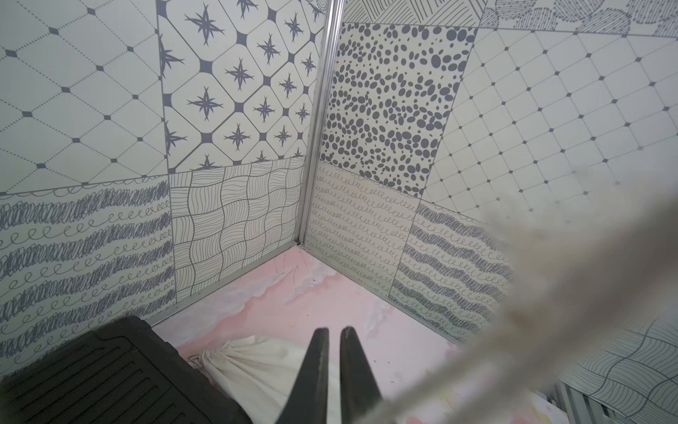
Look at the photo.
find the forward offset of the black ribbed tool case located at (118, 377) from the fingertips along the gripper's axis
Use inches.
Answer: 4.4 in along the approach axis.
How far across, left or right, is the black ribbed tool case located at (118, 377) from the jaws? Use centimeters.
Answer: Roughly 27.0 cm left.
